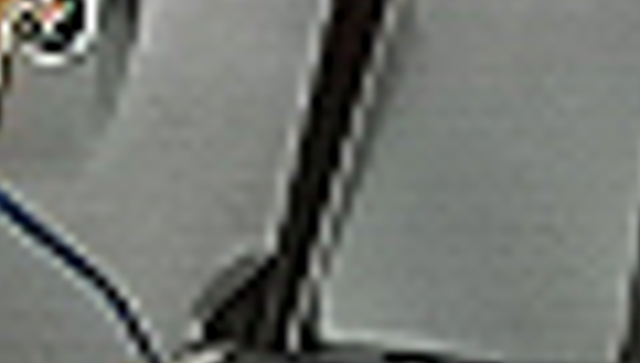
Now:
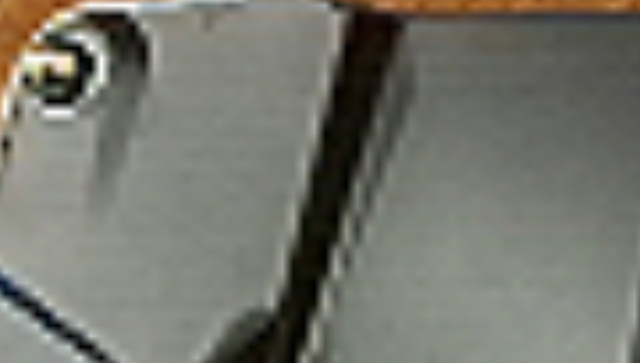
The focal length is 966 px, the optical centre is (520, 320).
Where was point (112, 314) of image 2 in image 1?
[110, 258]
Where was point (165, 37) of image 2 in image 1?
out of view
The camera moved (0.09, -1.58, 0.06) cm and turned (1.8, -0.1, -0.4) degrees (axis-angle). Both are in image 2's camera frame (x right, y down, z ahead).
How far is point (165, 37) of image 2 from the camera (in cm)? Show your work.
Match in image 1: out of view, so can't triangulate
Depth by eye ~ 56.1 cm
